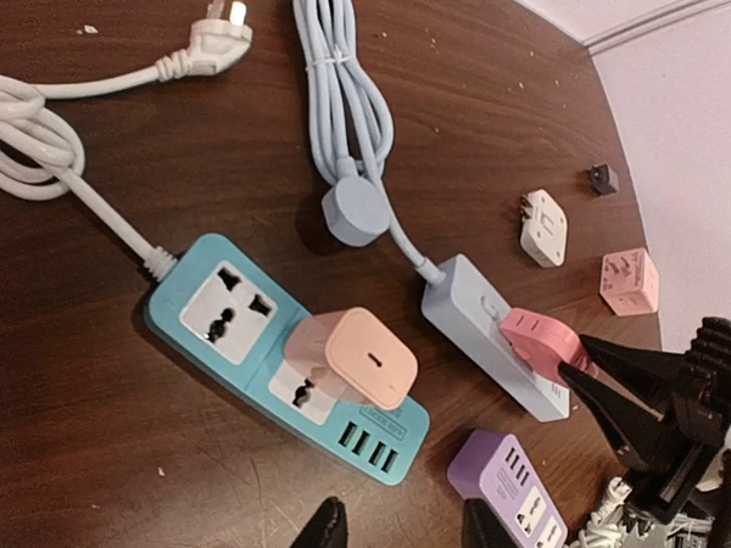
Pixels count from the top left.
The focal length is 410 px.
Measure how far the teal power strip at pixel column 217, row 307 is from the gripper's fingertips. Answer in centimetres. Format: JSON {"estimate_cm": 12}
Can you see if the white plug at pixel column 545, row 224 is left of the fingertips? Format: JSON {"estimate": false}
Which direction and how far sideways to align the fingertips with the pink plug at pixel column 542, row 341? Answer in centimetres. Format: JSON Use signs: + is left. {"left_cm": -8}
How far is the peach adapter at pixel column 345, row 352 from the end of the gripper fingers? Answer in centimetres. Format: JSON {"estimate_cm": 7}
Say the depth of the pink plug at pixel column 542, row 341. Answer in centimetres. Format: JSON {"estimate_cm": 23}
